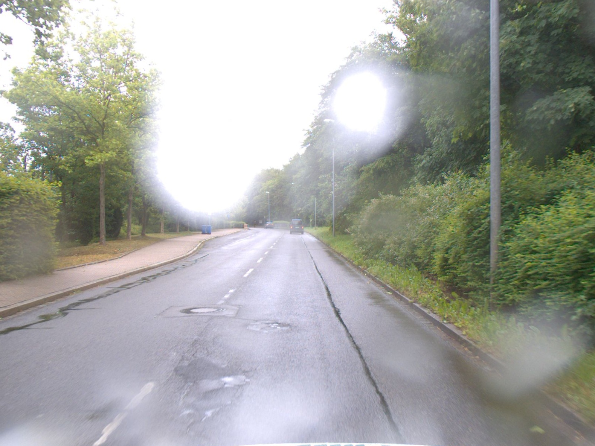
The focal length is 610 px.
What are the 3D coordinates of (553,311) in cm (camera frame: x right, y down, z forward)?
(294, 97, 692)

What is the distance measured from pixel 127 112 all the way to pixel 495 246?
86.2 ft

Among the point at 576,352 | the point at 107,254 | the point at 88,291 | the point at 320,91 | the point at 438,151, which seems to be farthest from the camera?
the point at 320,91

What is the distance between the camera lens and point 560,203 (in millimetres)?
7982

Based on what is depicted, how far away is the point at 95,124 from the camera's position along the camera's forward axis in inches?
1122

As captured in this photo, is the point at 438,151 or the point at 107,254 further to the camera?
the point at 438,151

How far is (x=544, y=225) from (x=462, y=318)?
204 cm

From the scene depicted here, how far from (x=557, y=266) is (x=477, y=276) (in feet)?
7.79

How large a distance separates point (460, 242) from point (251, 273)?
8455mm

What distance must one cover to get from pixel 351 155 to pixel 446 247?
1289 inches

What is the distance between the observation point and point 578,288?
6485mm

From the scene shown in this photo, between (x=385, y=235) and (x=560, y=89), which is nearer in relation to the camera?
(x=560, y=89)

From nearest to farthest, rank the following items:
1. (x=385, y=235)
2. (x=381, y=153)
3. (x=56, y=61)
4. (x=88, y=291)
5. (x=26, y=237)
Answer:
(x=56, y=61)
(x=88, y=291)
(x=26, y=237)
(x=385, y=235)
(x=381, y=153)

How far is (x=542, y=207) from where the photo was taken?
313 inches

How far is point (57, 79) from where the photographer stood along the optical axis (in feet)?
107

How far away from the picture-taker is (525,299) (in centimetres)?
778

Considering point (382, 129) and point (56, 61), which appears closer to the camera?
point (56, 61)

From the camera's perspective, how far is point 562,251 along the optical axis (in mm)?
6986

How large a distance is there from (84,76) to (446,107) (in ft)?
67.3

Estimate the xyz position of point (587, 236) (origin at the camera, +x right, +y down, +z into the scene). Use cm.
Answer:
(317, 14, 659)

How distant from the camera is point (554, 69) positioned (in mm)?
11784

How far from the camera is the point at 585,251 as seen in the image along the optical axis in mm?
6171

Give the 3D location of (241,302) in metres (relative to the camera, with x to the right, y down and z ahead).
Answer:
(-1.05, 1.42, 11.39)
